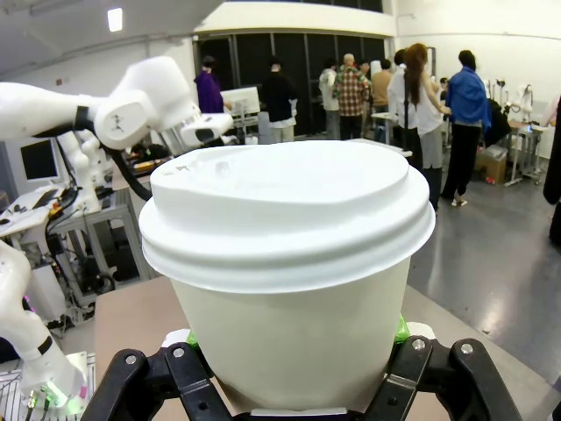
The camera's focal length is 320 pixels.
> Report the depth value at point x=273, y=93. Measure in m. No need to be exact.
4.11 meters.
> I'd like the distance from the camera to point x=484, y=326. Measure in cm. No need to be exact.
Its depth is about 163 centimeters.
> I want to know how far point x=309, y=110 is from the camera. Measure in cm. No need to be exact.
It's roughly 707 centimeters from the lens.
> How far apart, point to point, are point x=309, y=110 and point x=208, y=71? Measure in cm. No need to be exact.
Around 350 centimeters, point to point.
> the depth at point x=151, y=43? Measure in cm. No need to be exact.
Its depth is about 523 centimeters.
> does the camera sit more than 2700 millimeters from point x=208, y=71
Yes.
